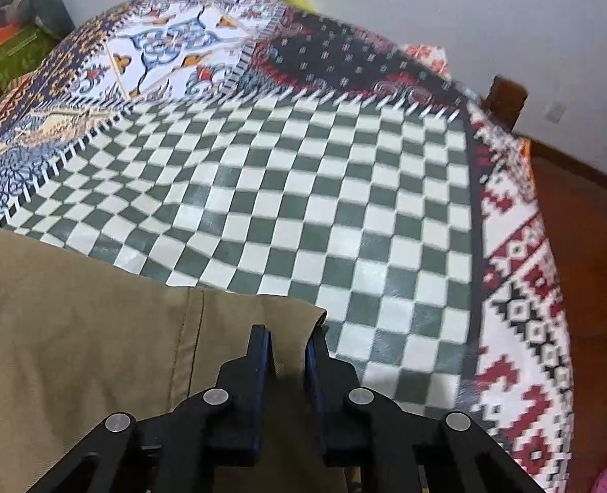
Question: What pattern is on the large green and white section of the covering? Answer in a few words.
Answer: A checkerboard pattern

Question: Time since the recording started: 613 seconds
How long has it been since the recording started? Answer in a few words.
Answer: 613 seconds

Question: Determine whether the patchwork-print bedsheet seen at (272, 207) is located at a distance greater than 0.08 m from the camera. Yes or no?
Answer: yes

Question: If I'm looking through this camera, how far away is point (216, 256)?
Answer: 0.158 m

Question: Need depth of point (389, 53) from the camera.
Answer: 0.234 m

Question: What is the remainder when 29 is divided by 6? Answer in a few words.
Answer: The remainder is 5

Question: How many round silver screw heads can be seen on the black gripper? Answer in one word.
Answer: Four

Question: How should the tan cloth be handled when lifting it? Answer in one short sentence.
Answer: Grip its edge firmly and lift it slowly so it doesn't slip or snag.

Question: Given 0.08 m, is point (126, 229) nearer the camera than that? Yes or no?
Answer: no

